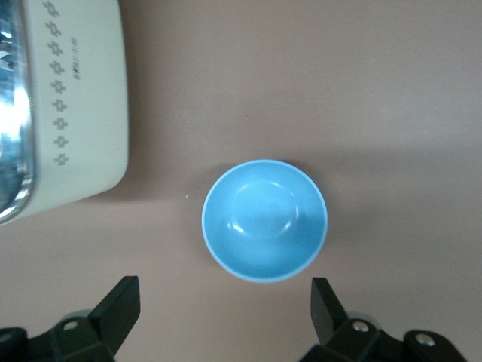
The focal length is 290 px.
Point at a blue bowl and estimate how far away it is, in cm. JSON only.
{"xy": [265, 220], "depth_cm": 35.3}
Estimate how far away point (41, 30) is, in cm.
19.3
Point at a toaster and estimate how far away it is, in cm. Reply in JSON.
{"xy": [64, 117], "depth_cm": 21.5}
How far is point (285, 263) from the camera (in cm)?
33.5
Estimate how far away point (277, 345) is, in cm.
38.9
